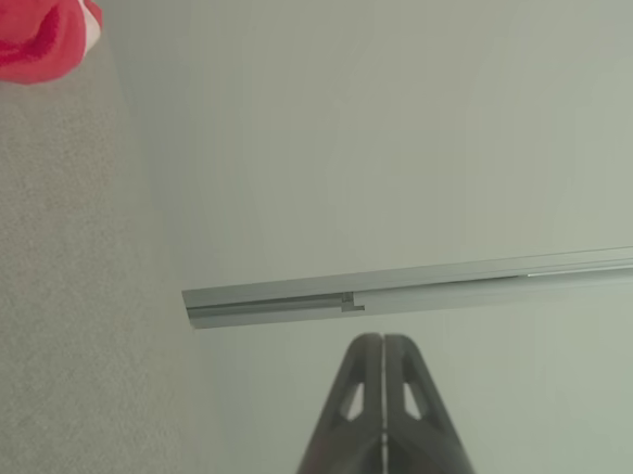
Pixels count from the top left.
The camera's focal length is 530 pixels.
Taking depth into account, pixel (477, 94) and pixel (565, 337) are 37.7 centimeters apart.
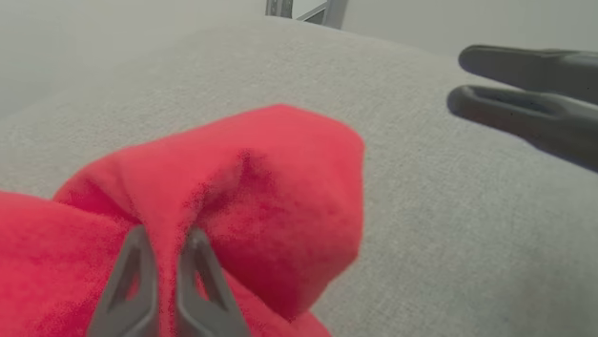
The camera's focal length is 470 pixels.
Taking depth into account, pixel (491, 229) and pixel (519, 307) are 5.7 centimeters apart.
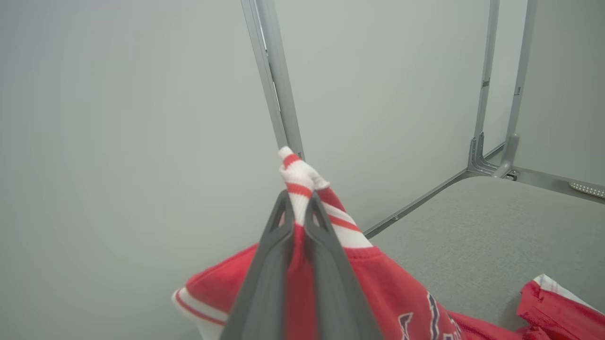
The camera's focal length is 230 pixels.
Taking depth into account, pixel (96, 273) and pixel (459, 28) are 126.2 centimeters apart.
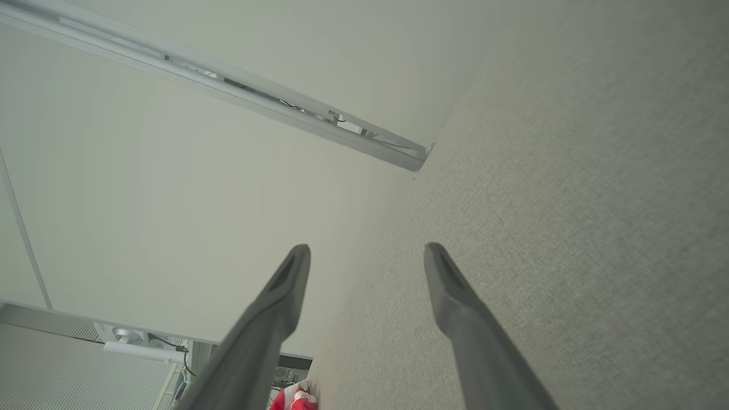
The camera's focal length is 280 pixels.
Taking depth into account, pixel (174, 112) and pixel (170, 167) are 14.2 centimeters apart.
